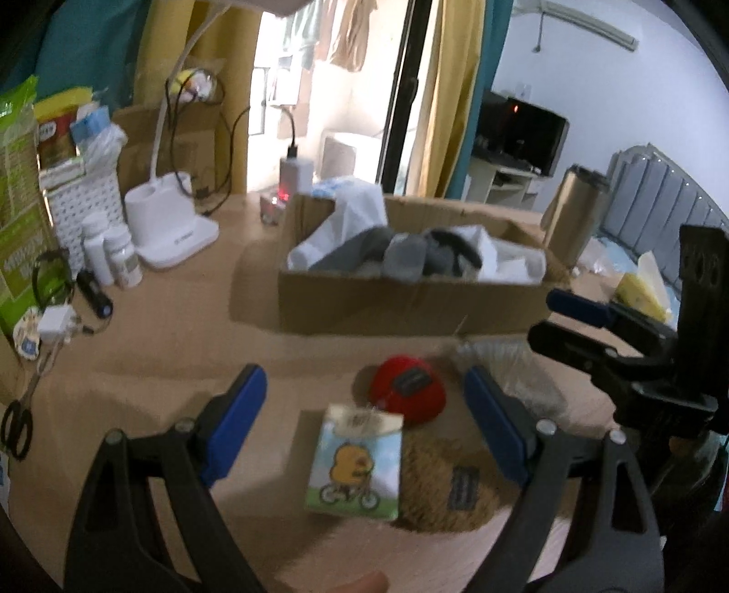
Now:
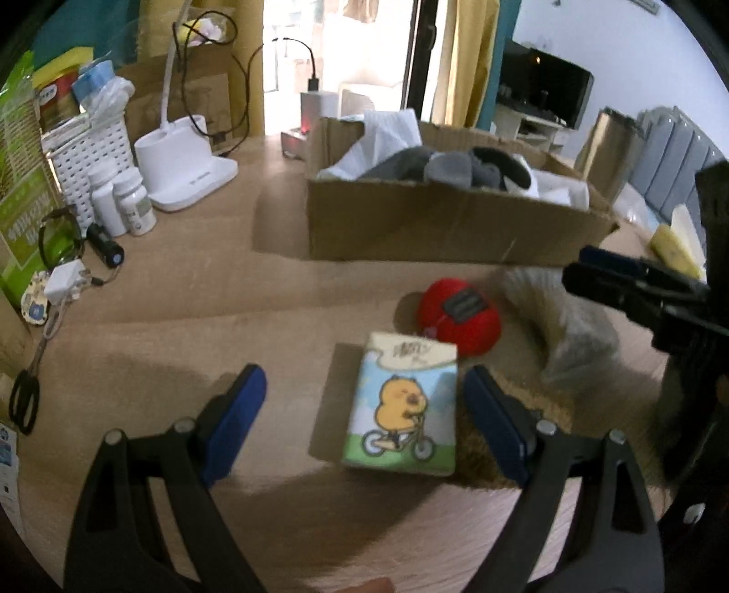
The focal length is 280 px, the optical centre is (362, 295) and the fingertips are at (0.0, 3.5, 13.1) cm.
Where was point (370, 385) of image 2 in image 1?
[327, 449]
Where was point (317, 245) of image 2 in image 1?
[286, 321]
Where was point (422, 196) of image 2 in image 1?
[377, 287]
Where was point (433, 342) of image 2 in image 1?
[382, 413]
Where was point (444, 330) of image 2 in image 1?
[393, 402]
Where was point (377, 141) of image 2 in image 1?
[345, 219]
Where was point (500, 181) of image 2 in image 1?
[454, 263]
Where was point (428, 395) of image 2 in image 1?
[375, 458]
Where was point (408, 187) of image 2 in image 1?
[364, 281]
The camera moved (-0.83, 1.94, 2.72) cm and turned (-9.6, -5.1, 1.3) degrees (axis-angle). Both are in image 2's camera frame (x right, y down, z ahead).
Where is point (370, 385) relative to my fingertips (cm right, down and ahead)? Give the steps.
Match in image 1: (327, 449)
Lens distortion: too large to triangulate
Depth ≈ 11.5 cm
Right of the camera = (x - centre x) × depth / focal length = (370 - 362) × 11.5 / 280 = 0.3 cm
Down from the camera = (y - centre y) × depth / focal length = (385 - 295) × 11.5 / 280 = 3.7 cm
From the fingertips = (right, down, depth) - fingertips = (0.3, 3.7, 11.5) - (0.0, 3.5, 13.1) = (0.3, 0.2, -1.6) cm
If I closed now, would that point be between the fingertips? yes
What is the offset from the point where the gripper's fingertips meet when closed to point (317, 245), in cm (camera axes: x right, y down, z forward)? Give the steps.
Match in image 1: (286, 321)
Lens distortion: too large to triangulate
Depth ≈ 18.2 cm
Right of the camera = (x - centre x) × depth / focal length = (317 - 362) × 18.2 / 280 = -2.9 cm
Down from the camera = (y - centre y) × depth / focal length = (245 - 295) × 18.2 / 280 = -3.2 cm
From the fingertips = (right, down, depth) - fingertips = (-2.9, -3.2, 18.2) - (0.0, 3.5, 13.1) = (-2.9, -6.7, 5.1) cm
If I closed now, would that point be between the fingertips? no
